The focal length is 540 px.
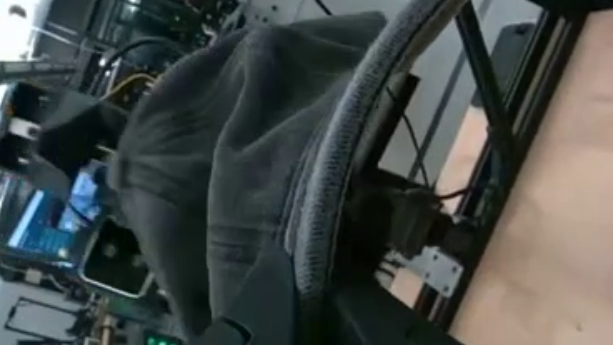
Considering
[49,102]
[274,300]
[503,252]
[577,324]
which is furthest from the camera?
[503,252]

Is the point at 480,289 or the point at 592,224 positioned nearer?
the point at 592,224

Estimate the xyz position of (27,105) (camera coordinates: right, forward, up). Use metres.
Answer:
(-0.167, 0.306, 0.040)

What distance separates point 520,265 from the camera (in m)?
0.74

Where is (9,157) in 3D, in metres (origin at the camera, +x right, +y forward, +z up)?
(-0.178, 0.305, 0.009)

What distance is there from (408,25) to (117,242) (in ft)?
0.90

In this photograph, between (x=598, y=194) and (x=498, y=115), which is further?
(x=498, y=115)

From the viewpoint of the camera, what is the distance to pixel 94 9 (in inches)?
193.73

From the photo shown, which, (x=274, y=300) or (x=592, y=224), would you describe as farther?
(x=592, y=224)

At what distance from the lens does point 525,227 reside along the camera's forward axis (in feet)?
2.49

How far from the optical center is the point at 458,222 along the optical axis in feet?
2.73

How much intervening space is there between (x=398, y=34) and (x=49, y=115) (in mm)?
263

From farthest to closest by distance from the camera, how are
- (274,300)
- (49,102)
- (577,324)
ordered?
1. (577,324)
2. (49,102)
3. (274,300)

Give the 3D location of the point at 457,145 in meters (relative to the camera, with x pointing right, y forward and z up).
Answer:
(0.258, 0.969, 0.046)

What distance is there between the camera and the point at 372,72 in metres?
0.10

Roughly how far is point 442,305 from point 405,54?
2.575 ft

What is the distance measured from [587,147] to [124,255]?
0.61 m

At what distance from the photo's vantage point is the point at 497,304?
756 millimetres

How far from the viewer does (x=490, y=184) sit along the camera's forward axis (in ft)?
2.71

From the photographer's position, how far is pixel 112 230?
32.3 centimetres

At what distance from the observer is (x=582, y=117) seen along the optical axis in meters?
0.74

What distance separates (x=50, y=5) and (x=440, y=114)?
152.34 inches
